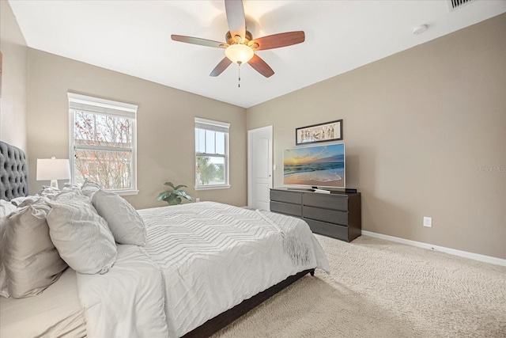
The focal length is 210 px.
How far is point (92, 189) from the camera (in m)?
1.75
